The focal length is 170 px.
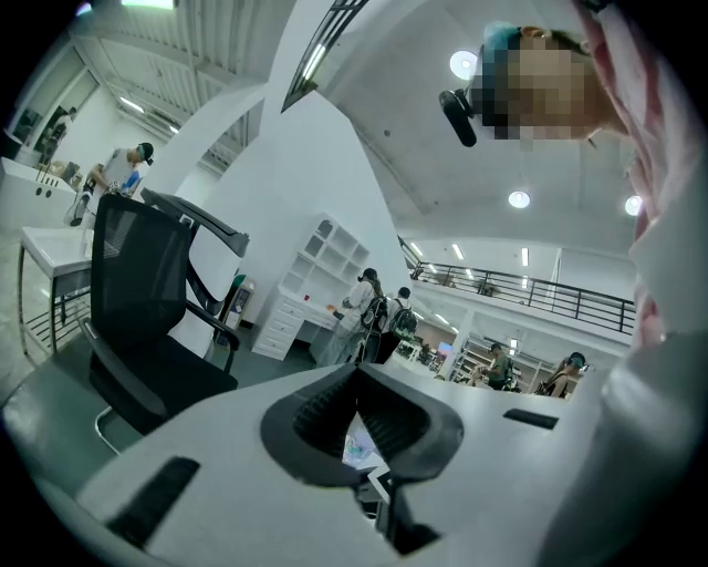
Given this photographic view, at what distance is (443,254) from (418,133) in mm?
5120

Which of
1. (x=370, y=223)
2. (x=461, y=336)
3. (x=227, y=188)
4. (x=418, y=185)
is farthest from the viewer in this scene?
(x=418, y=185)

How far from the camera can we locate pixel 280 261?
6.769ft

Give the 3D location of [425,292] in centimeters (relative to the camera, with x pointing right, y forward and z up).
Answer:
(238.7, 523.3, -34.7)

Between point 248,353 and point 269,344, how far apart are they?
0.244 metres

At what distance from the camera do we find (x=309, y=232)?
2031mm

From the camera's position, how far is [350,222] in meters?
2.472

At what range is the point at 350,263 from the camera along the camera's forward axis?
2449 millimetres

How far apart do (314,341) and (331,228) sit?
173.8cm

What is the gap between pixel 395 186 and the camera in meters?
5.992

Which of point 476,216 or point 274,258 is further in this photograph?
point 476,216

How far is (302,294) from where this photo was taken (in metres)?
2.169

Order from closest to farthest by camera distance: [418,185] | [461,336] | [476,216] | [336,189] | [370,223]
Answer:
1. [336,189]
2. [370,223]
3. [461,336]
4. [476,216]
5. [418,185]

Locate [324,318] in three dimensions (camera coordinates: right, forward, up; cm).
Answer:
(-34.2, 197.1, -43.5)

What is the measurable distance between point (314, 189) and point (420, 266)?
5418 mm

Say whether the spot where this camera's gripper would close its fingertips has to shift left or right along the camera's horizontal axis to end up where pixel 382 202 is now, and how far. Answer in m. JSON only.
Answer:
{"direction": "right", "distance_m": 0.508}

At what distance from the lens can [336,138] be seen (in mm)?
2084

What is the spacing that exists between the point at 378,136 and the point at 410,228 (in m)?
3.962

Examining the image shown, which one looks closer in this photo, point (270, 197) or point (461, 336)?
point (270, 197)

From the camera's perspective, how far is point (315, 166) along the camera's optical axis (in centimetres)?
202.8

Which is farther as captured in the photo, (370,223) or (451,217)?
(451,217)

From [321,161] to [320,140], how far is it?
352 millimetres

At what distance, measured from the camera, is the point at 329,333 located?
238.1 cm

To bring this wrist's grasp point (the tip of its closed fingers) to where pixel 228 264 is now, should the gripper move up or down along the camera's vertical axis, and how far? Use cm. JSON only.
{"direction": "up", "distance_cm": 15.2}

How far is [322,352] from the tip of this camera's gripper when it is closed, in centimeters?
235.7

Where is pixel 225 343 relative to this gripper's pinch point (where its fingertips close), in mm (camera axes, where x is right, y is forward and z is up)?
(-1244, 1216, -542)

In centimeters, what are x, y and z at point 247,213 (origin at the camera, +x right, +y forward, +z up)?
(-127.7, 173.3, 83.8)
